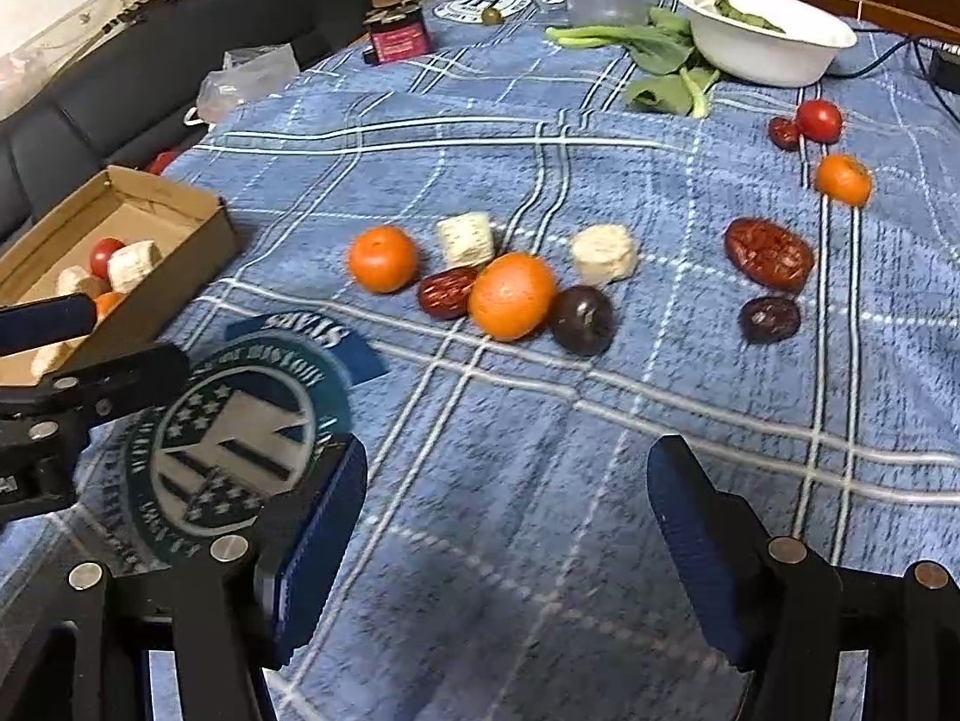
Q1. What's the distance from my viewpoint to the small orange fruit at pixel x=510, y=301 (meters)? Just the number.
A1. 0.198

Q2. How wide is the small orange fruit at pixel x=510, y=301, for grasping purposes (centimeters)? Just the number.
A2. 2.9

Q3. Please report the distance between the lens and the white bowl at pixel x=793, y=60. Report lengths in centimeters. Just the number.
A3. 30.9

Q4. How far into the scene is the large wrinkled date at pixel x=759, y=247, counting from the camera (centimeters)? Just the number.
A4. 21.0

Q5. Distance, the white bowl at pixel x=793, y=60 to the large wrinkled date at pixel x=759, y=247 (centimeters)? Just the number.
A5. 20.4

